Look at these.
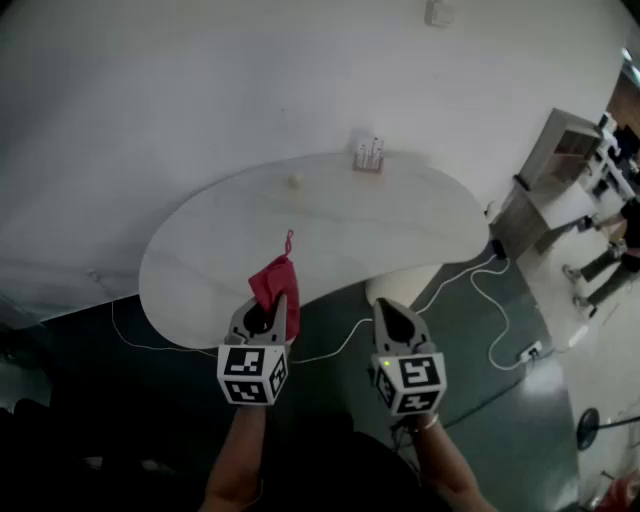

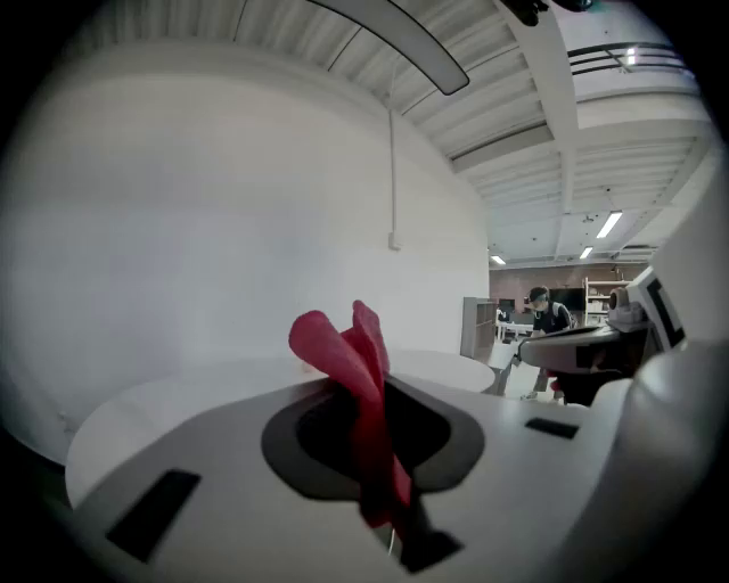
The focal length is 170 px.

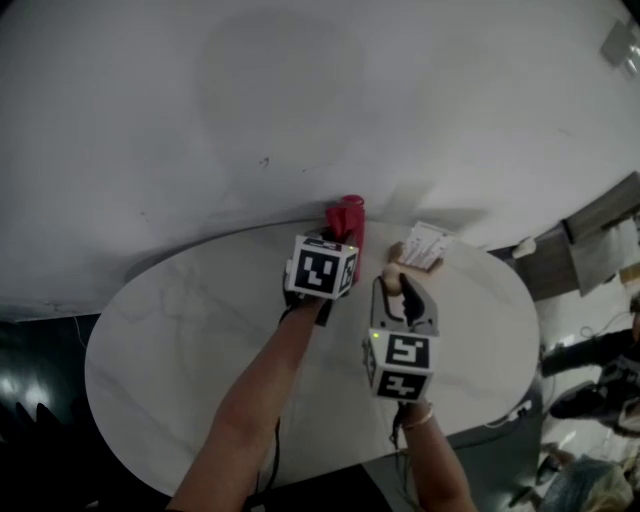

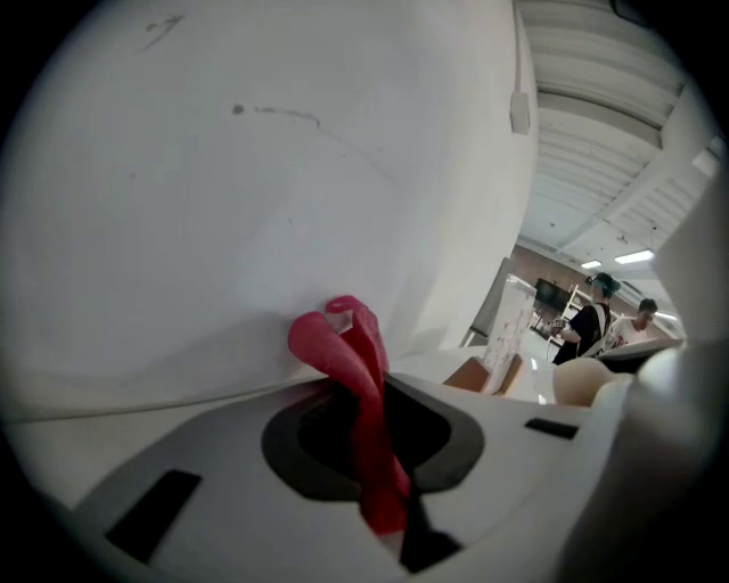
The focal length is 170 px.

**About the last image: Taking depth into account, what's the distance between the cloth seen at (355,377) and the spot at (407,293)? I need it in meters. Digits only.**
0.138

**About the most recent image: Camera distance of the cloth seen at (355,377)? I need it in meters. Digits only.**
0.088

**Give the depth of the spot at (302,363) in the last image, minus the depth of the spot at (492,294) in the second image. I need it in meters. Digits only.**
-4.774

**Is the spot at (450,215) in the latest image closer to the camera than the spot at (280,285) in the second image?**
Yes

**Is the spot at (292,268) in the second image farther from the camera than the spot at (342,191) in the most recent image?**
Yes

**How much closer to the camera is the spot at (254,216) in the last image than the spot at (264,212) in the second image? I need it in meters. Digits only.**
0.493

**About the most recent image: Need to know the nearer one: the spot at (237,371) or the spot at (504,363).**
spot at (237,371)

